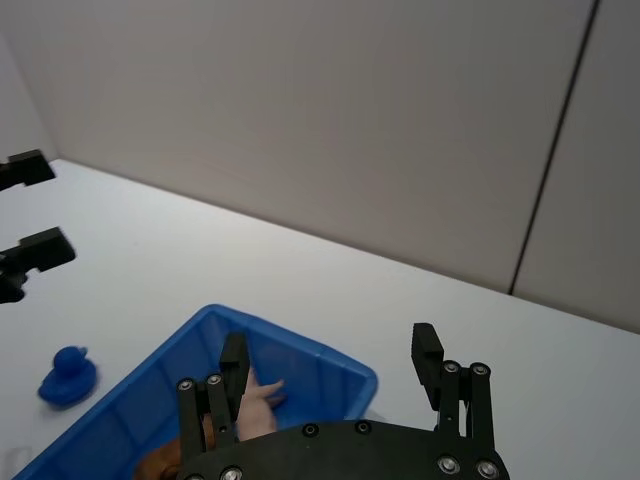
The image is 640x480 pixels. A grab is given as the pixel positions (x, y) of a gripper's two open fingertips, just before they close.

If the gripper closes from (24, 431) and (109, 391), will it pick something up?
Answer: No

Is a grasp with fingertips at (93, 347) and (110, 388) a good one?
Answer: No

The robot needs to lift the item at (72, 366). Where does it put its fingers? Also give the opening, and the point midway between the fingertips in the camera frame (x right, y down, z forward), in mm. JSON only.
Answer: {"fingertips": [[29, 398], [103, 358]], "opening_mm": 67, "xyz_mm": [-246, 135, 385]}

